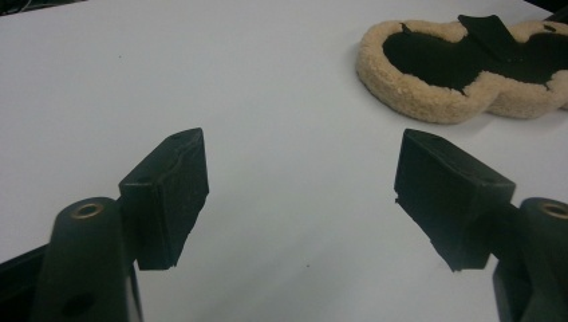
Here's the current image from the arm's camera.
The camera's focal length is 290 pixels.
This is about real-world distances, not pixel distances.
The vector from point <229, 20> to point <168, 281> has a length of 0.283 metres.
The vector from point <275, 125> to point <28, 266> has a length of 0.187 metres.
The vector from point <481, 158> to point <23, 59> has a length of 0.400 metres.
Point <168, 281> lies at roughly 0.156 metres from the camera.
